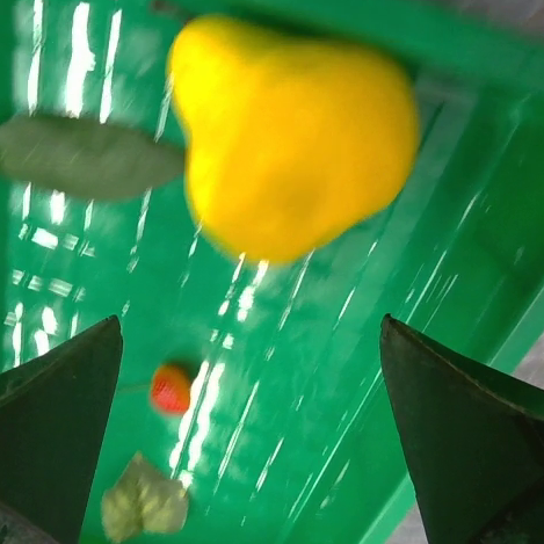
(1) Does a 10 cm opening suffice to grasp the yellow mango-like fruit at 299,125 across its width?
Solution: yes
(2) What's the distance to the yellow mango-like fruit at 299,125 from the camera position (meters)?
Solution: 0.12 m
